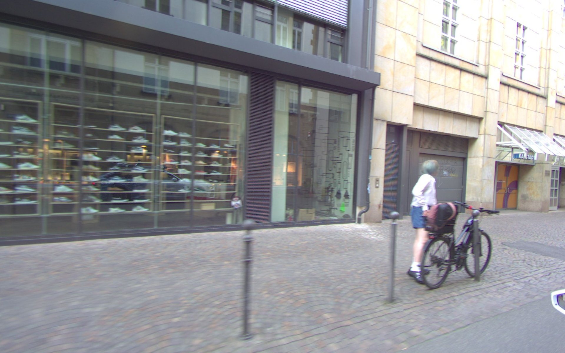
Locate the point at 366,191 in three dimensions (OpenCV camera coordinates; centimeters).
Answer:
(244, 36, 859)

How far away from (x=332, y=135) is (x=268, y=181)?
3416mm

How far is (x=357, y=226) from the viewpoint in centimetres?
805

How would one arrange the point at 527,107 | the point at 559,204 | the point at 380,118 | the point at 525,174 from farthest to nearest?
the point at 559,204, the point at 525,174, the point at 527,107, the point at 380,118

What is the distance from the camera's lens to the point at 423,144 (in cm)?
1117

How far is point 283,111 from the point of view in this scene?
7855 mm

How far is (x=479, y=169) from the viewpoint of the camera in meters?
11.9

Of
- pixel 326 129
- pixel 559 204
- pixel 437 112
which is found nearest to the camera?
pixel 326 129

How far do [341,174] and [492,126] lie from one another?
776 centimetres

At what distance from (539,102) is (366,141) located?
38.5 feet

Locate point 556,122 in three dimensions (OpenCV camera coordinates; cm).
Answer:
(1419, -284, 1515)

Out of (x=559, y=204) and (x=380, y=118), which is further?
(x=559, y=204)

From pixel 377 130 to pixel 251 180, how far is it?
442 centimetres

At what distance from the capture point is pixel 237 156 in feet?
22.7

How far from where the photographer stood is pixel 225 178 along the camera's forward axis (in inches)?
275

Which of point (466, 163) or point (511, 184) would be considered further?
point (511, 184)

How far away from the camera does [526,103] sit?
13.6 m

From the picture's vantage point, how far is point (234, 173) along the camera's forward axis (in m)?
7.10

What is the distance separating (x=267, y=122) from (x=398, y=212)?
14.9 ft

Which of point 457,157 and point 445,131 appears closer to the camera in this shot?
point 445,131

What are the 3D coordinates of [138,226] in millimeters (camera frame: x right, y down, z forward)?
(-3050, 962, 6029)

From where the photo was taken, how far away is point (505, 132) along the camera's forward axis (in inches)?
518

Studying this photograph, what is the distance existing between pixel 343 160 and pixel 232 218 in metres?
3.94
